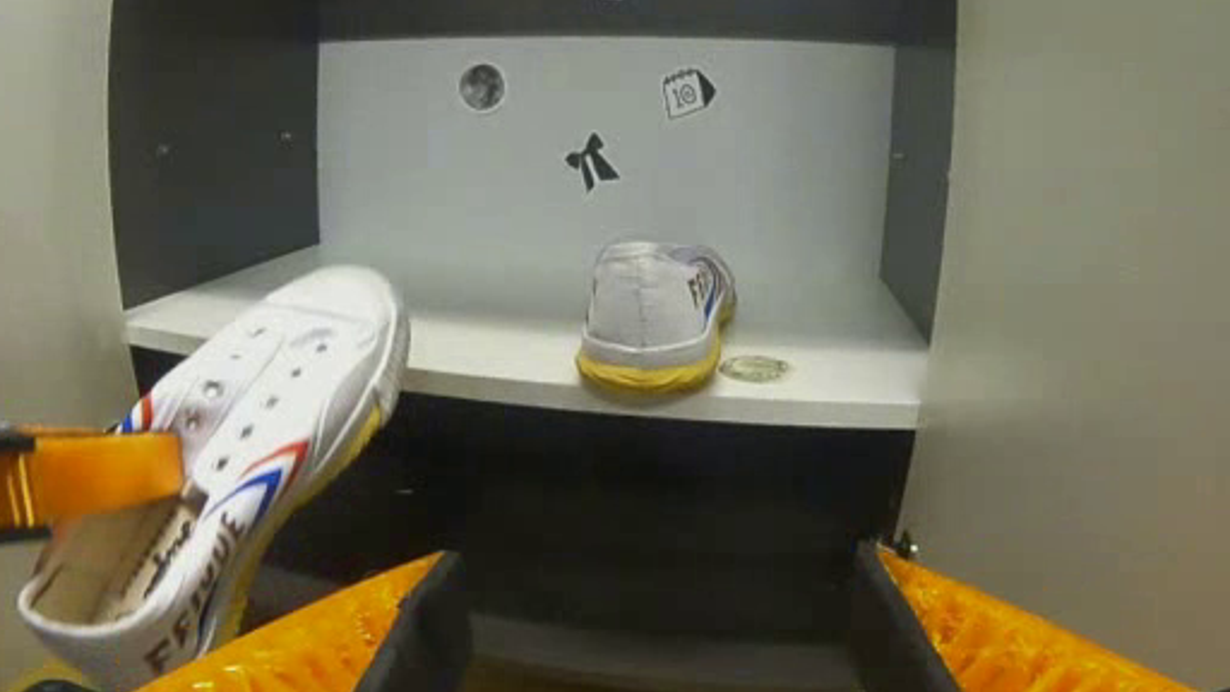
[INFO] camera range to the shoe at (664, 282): 34.9 cm
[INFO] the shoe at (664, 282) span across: 6.5 cm
